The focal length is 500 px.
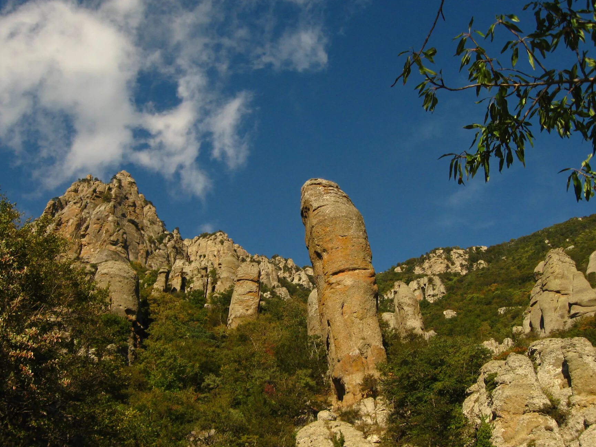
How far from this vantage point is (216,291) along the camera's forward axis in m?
53.5

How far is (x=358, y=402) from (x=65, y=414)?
451 inches

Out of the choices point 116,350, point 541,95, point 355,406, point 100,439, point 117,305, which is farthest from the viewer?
point 117,305

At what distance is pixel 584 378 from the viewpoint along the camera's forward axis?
12502 mm

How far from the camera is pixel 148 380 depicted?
2540cm

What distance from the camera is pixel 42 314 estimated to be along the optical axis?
41.4ft

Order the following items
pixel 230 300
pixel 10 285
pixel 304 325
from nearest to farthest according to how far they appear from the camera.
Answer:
pixel 10 285
pixel 304 325
pixel 230 300

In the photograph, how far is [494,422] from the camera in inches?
534

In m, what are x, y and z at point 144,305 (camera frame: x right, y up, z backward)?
(-12.29, -6.55, -39.87)

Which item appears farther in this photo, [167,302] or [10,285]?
[167,302]

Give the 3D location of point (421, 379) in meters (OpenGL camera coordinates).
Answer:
(4.32, -5.48, -17.65)

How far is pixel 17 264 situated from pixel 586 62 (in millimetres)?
12895

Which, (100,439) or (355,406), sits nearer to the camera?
(100,439)

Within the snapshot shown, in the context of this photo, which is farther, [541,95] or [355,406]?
[355,406]

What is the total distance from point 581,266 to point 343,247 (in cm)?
3896

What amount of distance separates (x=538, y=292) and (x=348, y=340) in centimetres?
1729

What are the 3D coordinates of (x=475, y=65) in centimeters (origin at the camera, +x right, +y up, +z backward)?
(182, 161, -518)

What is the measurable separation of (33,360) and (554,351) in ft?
44.4

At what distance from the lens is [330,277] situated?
76.5 ft

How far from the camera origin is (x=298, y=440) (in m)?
18.1

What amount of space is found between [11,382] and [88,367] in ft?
16.2

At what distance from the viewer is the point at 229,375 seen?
2595 centimetres

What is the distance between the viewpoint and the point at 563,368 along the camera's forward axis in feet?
44.5
